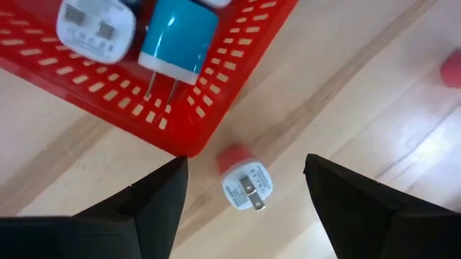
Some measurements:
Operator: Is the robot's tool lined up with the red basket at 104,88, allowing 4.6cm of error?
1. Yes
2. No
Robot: 2
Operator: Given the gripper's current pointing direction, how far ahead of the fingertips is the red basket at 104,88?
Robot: 2.0cm
